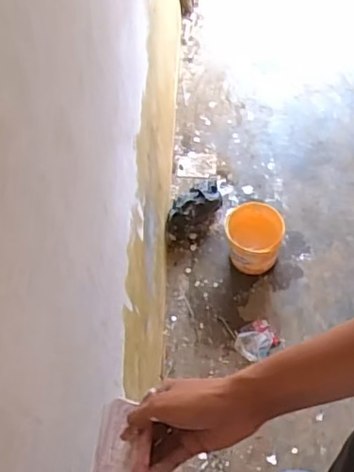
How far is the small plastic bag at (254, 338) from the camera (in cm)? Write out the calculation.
Edges: (238, 352), (273, 330)
Real span ≈ 11.2 cm
Apparent span = √((273 − 238)² + (352 − 330)²) = 41 px
Focal length ≈ 560 px
Depth = focal length × real span ÷ apparent span = 560 × 11.2 ÷ 41 = 153.0 cm
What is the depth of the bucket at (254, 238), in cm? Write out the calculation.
Edges: (254, 201), (254, 275)
Real span ≈ 20.7 cm
Apparent span = 275 − 201 = 74 px
Depth = focal length × real span ÷ apparent span = 560 × 20.7 ÷ 74 = 156.6 cm
